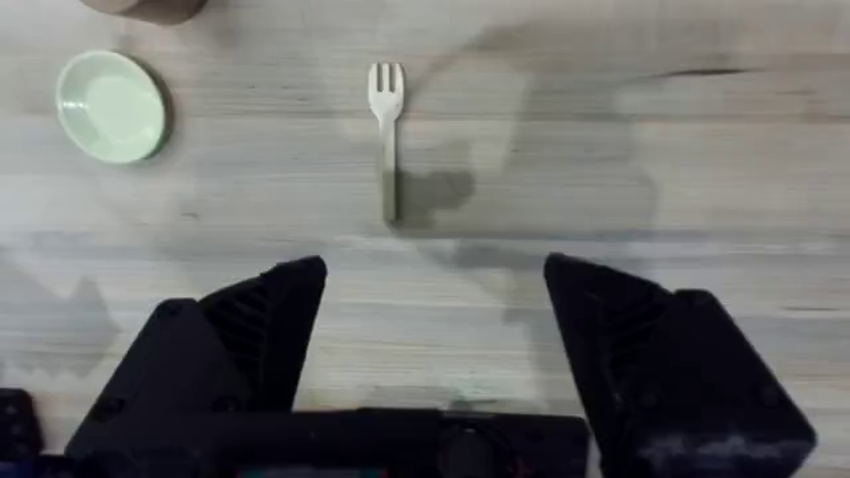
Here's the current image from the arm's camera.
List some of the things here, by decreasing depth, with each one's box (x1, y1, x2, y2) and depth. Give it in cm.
light green bowl: [56, 50, 166, 165]; 35.6 cm
white fork: [368, 64, 404, 223]; 33.8 cm

